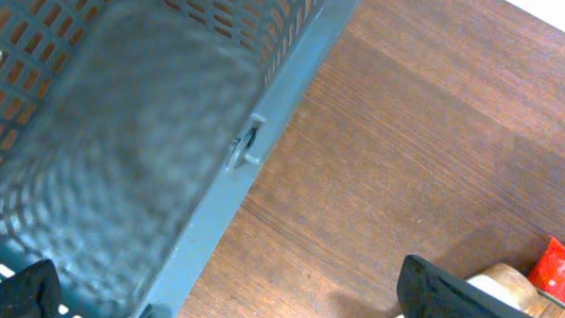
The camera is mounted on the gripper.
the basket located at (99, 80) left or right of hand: Left
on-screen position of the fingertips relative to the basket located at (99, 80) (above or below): Below
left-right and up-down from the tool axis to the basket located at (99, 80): 6.5in left / 1.3in down
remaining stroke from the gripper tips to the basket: 13.8in
